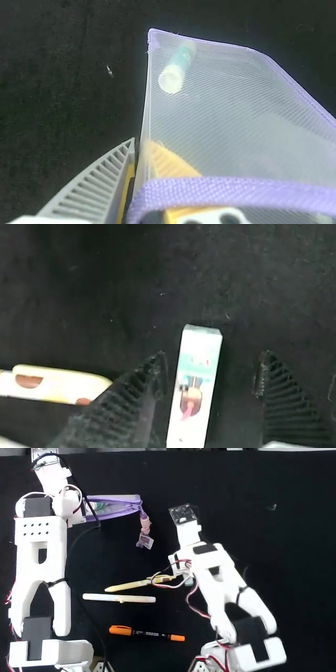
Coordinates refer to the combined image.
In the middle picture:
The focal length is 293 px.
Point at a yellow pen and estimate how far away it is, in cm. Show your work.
Location: (50, 383)
Edge pixels: (46, 401), (50, 368)
Apparent span = sqrt((50 - 46)^2 + (401 - 368)^2) = 33 px
Physical span ≈ 1.5 cm
Distance from the camera = focal length * physical span / apparent span = 293 * 1.5 / 33 = 13.3 cm
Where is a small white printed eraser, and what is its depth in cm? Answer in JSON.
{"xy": [193, 393], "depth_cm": 13.4}
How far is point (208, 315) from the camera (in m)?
0.139
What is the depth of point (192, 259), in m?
0.136
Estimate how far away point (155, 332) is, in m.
0.141
